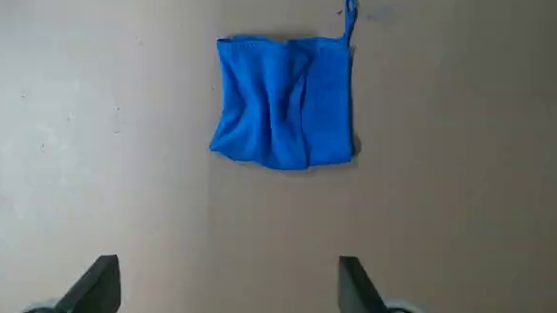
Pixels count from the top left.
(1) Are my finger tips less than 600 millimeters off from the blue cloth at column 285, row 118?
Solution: yes
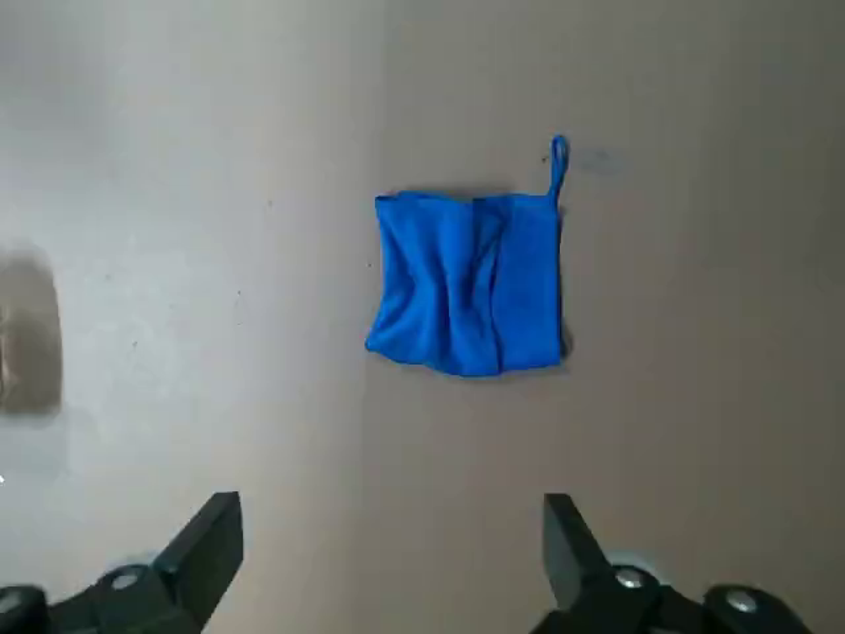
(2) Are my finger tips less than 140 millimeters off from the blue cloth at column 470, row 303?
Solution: no
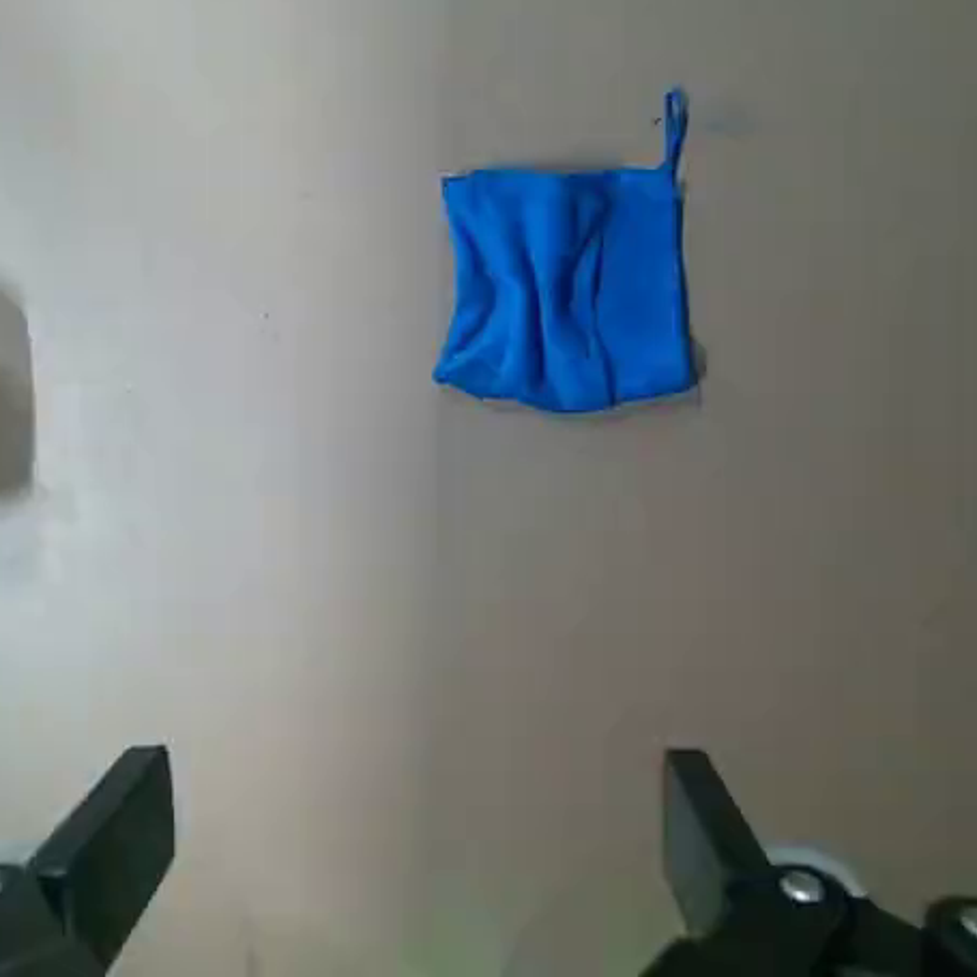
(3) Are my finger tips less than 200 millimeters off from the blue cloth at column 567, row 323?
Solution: no
